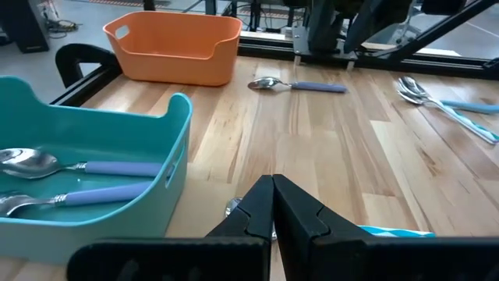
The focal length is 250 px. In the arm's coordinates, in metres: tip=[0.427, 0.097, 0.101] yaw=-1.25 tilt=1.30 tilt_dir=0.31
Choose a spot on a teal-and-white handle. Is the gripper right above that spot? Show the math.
Teal-and-white handle: at (468, 124)
Spot straight below the gripper: below the picture
Offset right in the picture ~ 0.312 m
Offset up in the picture ~ 0.235 m
Picture right, in the arm's axes = (cos(yaw), sin(yaw)) = (cos(-1.25), sin(-1.25)) = (0.315, -0.949)
Picture up, in the arm's axes = (-sin(yaw), cos(yaw)) = (0.949, 0.315)
Move = offset right * picture right + offset up * picture up = 0.312 * (0.315, -0.949) + 0.235 * (0.949, 0.315) = (0.321, -0.222) m
Goal = tip + move = (0.427, 0.097) + (0.321, -0.222) = (0.748, -0.125) m
Length of the move = sqrt(0.321**2 + (-0.222)**2) = 0.390 m
Lined up (within 0.02 m)? 0.390 >= 0.02, so no
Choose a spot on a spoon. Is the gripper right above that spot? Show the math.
Spoon: at (266, 82)
Spot straight below the gripper: below the picture
Offset right in the picture ~ 0.019 m
Offset up in the picture ~ 0.328 m
Picture right, in the arm's axes = (cos(yaw), sin(yaw)) = (cos(-1.25), sin(-1.25)) = (0.315, -0.949)
Picture up, in the arm's axes = (-sin(yaw), cos(yaw)) = (0.949, 0.315)
Move = offset right * picture right + offset up * picture up = 0.019 * (0.315, -0.949) + 0.328 * (0.949, 0.315) = (0.317, 0.085) m
Goal = tip + move = (0.427, 0.097) + (0.317, 0.085) = (0.744, 0.182) m
Length of the move = sqrt(0.317**2 + 0.085**2) = 0.328 m
Lined up (within 0.02 m)? 0.328 >= 0.02, so no
